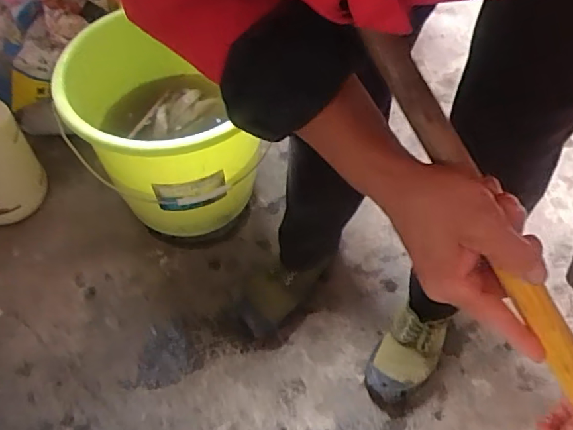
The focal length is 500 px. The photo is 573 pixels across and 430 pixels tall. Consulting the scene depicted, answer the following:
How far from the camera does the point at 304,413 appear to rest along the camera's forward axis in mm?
795

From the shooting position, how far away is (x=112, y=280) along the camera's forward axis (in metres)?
0.919

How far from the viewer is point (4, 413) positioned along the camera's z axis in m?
0.795

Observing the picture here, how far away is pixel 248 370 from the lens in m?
0.835

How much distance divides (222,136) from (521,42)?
16.68 inches

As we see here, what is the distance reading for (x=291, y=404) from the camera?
31.58 inches

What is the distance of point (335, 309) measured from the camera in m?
0.894

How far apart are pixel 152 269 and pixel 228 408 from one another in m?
0.296

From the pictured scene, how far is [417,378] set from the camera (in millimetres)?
792

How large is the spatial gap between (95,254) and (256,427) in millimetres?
457

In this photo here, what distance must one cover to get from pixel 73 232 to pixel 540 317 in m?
0.903

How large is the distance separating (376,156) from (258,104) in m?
0.087

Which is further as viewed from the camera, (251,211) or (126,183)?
(251,211)

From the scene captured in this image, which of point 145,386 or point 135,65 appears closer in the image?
point 145,386

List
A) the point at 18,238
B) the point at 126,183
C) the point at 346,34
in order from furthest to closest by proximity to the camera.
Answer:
1. the point at 18,238
2. the point at 126,183
3. the point at 346,34

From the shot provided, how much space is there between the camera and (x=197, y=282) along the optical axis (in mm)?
917

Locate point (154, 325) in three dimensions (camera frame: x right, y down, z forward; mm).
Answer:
(-237, 198, 870)

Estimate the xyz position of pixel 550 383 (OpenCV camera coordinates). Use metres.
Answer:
(0.416, 0.266, 0.823)

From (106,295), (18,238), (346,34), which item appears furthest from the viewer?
(18,238)

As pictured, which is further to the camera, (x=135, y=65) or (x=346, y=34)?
(x=135, y=65)

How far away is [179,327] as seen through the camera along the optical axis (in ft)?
2.863

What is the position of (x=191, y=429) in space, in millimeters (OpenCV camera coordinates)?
(-152, 343, 783)

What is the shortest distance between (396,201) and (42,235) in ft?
2.952
